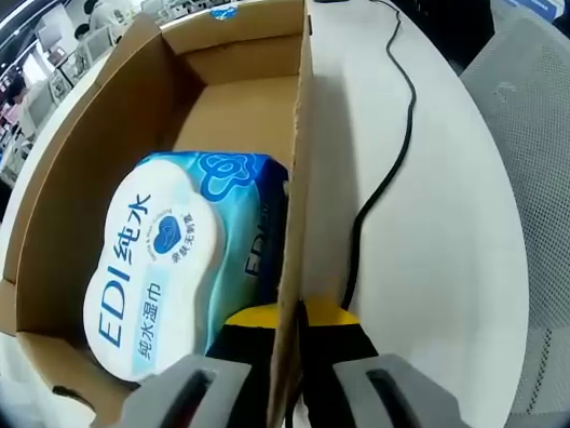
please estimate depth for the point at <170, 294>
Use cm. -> 7.4
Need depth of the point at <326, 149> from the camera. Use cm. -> 16.3
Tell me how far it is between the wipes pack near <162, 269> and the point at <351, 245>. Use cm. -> 10.3
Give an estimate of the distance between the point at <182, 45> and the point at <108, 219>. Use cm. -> 19.0
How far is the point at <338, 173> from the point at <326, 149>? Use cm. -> 2.3
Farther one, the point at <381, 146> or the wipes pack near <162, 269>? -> point at <381, 146>
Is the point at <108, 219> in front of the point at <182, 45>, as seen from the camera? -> yes
